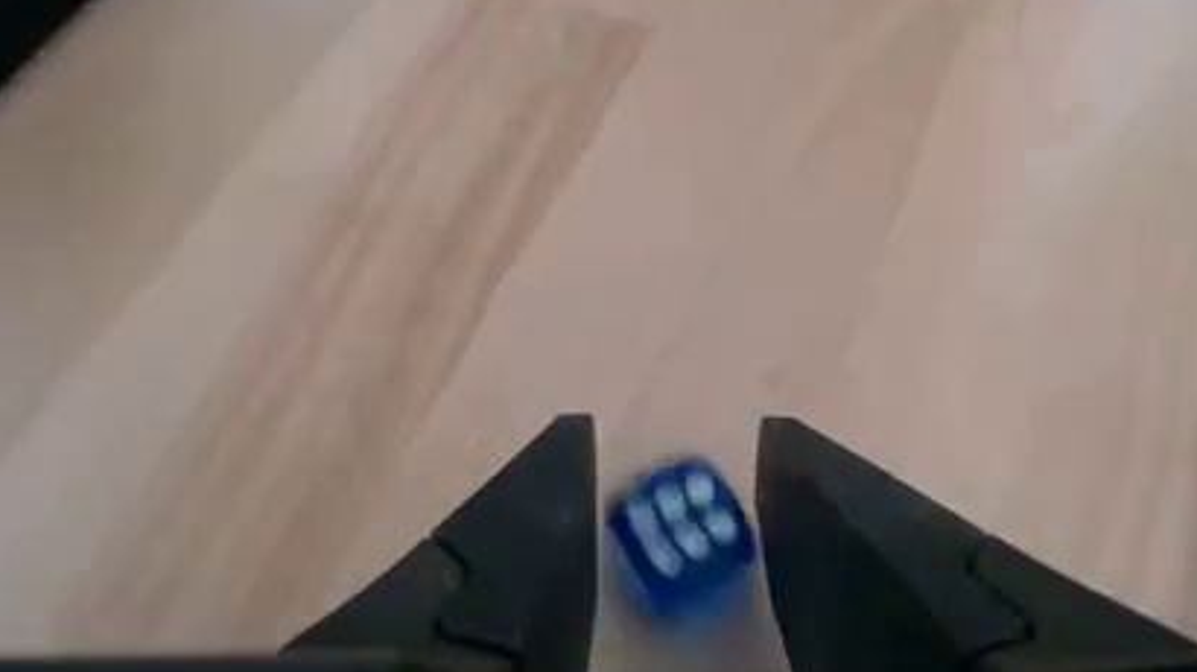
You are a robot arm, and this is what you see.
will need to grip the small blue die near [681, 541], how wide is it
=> approximately 1.5 cm
